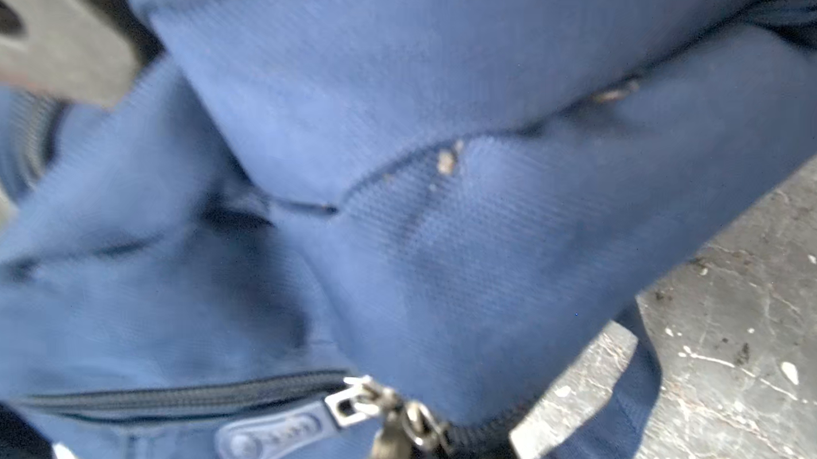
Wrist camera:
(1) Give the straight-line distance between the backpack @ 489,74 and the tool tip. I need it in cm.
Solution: 7.9 centimeters
